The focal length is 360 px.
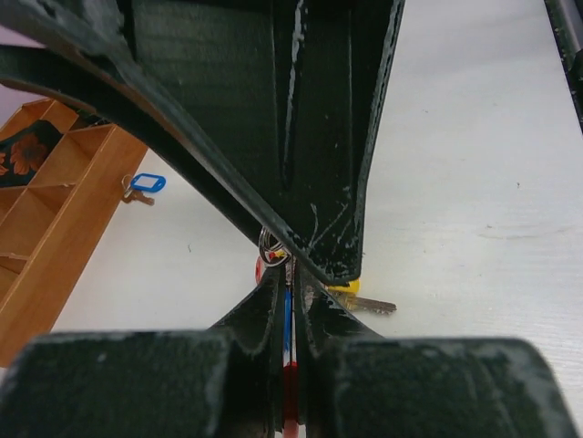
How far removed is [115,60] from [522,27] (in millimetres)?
397

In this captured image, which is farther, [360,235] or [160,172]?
[160,172]

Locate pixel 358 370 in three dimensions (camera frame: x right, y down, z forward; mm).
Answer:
(5, 13, 31)

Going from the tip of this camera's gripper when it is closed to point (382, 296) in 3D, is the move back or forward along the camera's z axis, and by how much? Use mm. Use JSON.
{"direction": "forward", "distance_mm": 87}

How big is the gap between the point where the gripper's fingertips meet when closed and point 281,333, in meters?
0.071

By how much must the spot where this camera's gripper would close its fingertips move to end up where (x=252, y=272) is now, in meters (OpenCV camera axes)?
(-0.033, 0.023, 0.133)

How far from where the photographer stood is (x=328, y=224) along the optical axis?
93 millimetres

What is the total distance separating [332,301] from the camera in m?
0.097

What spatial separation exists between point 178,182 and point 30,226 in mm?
172

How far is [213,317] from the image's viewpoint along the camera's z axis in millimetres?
271

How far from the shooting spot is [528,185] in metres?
0.244

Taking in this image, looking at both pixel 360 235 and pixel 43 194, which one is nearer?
pixel 360 235

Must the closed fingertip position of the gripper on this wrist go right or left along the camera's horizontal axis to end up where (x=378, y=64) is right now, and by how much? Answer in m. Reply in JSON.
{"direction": "right", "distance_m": 0.021}

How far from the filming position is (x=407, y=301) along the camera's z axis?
0.228 m

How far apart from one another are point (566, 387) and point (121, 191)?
1.364 ft

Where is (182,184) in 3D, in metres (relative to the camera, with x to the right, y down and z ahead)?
(-0.120, -0.035, 0.374)

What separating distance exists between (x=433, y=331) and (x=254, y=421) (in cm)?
18.7

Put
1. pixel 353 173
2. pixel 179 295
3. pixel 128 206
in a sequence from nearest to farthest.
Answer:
pixel 353 173
pixel 179 295
pixel 128 206

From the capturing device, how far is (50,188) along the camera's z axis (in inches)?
14.79

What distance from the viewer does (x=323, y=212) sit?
92 millimetres

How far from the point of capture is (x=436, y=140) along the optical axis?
293 mm

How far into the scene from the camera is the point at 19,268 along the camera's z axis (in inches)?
13.75

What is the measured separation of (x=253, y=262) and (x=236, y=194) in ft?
0.690

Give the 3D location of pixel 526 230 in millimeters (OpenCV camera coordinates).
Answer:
(148, 8, 228)

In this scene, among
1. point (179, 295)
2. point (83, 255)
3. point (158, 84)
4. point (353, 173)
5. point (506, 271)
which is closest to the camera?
point (158, 84)

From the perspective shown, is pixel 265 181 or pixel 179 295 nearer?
pixel 265 181
